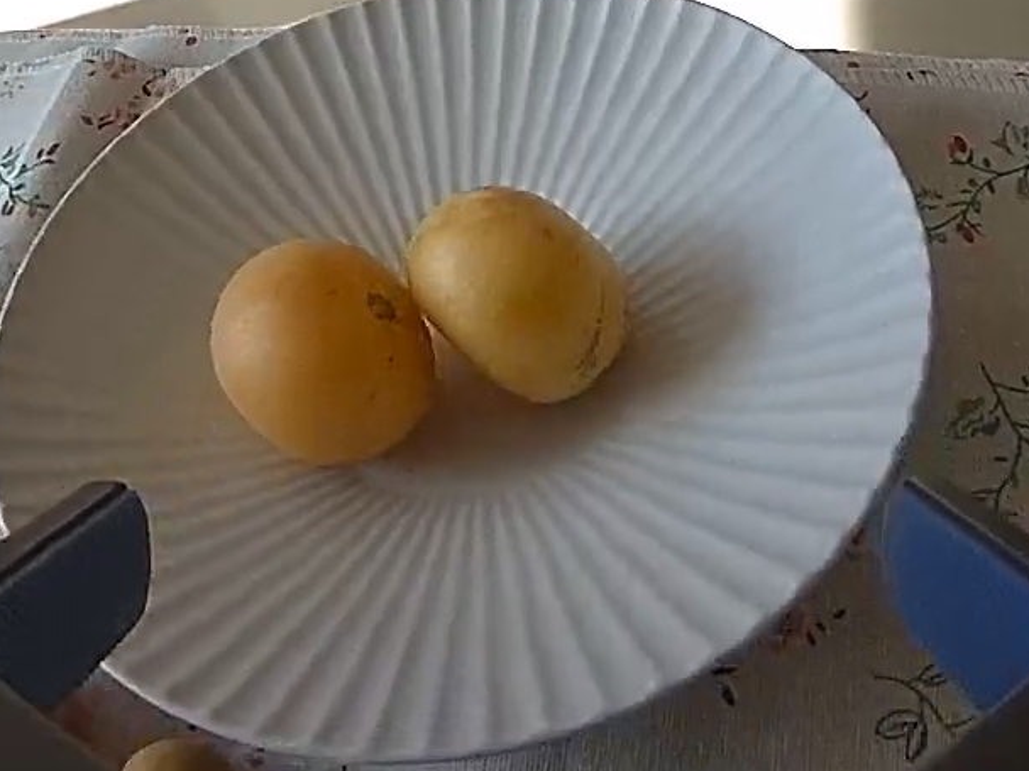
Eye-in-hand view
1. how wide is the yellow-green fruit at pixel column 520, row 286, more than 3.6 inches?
no
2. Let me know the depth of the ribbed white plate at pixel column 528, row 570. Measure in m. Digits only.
0.240
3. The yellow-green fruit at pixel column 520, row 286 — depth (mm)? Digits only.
255
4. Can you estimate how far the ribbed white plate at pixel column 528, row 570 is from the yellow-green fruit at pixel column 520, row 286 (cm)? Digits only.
5.7
